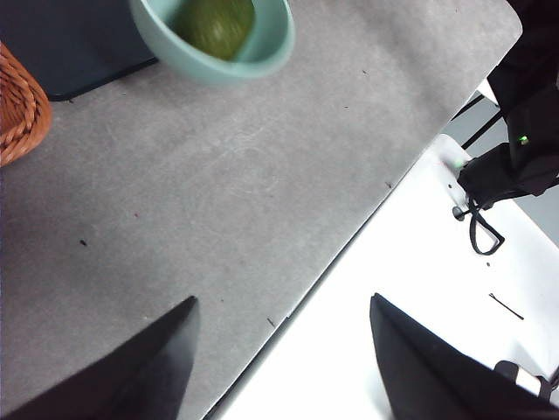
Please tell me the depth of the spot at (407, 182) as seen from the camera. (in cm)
The depth is 47.5 cm.
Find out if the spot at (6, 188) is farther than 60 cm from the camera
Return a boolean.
False
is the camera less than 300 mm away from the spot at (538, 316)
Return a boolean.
False
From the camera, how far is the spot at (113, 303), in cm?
Estimated at 28.6 cm.
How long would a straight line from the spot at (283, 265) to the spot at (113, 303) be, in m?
roughly 0.143 m
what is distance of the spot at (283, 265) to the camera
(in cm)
Close to 35.9 cm.
